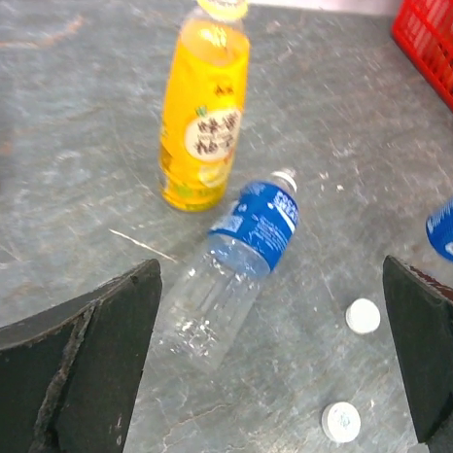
Q: If the image is revealed gradually from the bottom up, which of the open-necked juice bottle at [205, 93] or the cap at [363, 316] appears last?
A: the open-necked juice bottle
Q: To tow the cap at [363, 316] closer to the centre of the photo, which side of it should the rope be tied to, right or left?
A: left
Q: Sweeping a sheet leftward across the whole view, which ends up covered first: the cap at [363, 316] or the open-necked juice bottle at [205, 93]?
A: the cap
